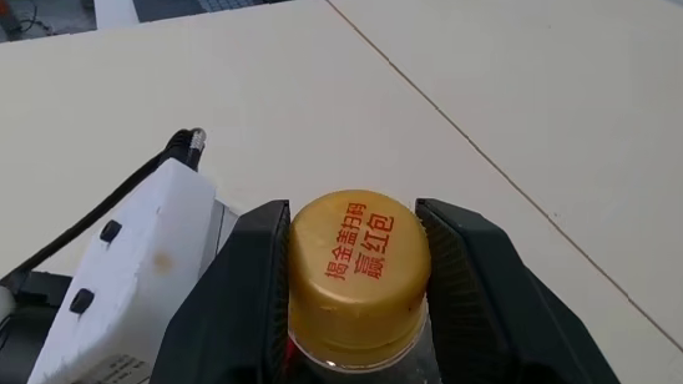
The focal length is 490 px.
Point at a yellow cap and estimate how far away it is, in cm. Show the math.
Pixel: (360, 258)
Edge pixels: (359, 191), (359, 368)
Span in pixels = 368 - 191 = 177 px
Actual span ≈ 3.3 cm
Distance from the camera = focal length * actual span / span in pixels = 490 * 3.3 / 177 = 9.1 cm
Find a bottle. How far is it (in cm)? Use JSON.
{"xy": [363, 354], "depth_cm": 8.6}
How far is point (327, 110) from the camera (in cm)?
43.0
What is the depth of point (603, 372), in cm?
6.0
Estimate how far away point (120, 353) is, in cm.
9.3
